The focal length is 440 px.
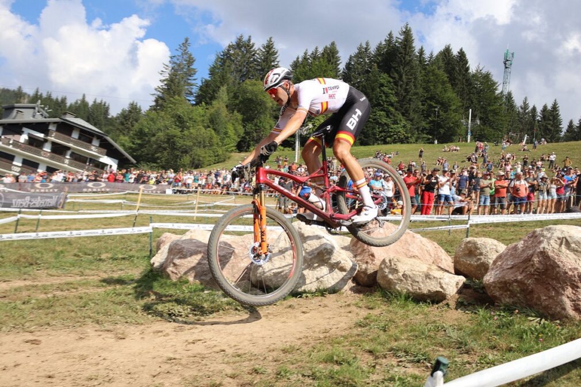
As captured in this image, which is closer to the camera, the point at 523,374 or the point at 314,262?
the point at 523,374

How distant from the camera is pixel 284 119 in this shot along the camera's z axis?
6344mm

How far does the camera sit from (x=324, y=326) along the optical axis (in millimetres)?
5465

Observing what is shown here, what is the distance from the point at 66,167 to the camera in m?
66.4

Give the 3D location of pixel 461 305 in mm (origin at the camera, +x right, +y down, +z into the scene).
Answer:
(2293, 1503, 5859)

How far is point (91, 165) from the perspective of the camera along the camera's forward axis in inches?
2820

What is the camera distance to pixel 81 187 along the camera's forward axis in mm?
30047

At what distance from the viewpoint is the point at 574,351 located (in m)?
3.33

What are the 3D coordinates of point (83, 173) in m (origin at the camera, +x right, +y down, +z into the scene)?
(-18.03, -1.70, 38.12)

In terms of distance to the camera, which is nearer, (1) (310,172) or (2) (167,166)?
(1) (310,172)

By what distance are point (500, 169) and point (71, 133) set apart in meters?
61.0

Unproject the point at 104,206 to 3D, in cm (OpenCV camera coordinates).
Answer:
(-1011, 72, 2375)

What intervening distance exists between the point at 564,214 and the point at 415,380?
44.0 feet

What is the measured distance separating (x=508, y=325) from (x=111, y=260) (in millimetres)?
8135

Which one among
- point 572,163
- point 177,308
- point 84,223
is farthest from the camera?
point 572,163

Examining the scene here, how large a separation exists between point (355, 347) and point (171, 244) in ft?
14.3

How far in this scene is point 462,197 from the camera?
1794 cm

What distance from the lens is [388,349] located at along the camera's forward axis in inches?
175

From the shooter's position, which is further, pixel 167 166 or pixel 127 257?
pixel 167 166

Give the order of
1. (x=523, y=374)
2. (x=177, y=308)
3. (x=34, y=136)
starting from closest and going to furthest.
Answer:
(x=523, y=374) < (x=177, y=308) < (x=34, y=136)

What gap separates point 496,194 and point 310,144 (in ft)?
45.1

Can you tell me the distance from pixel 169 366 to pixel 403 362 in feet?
7.49

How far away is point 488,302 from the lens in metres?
5.81
